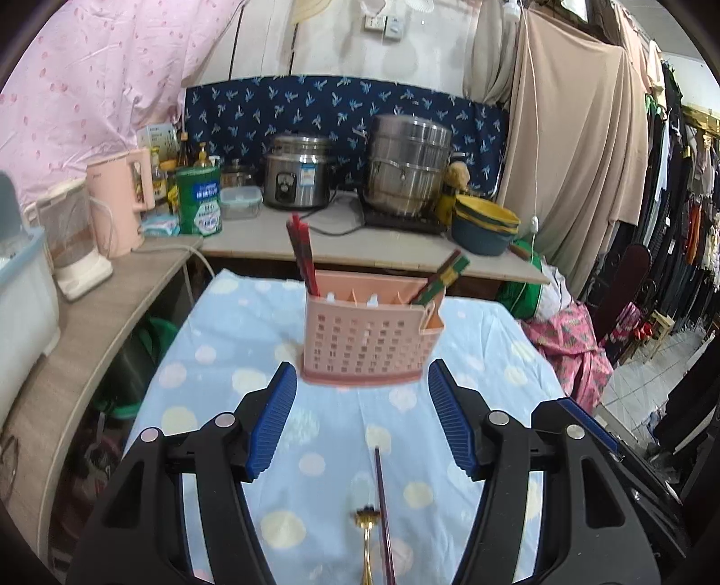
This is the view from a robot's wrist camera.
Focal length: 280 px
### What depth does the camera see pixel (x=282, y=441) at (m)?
The depth is 0.286 metres.

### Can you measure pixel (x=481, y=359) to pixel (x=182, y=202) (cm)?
approx 78.1 centimetres

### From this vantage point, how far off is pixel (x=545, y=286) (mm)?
It's roughly 899 millimetres from the lens.

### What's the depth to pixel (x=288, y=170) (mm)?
The camera is 805 millimetres from pixel (x=288, y=170).

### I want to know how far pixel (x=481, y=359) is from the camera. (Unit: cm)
It's 46.2 centimetres away.

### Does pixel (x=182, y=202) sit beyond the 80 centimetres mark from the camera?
no

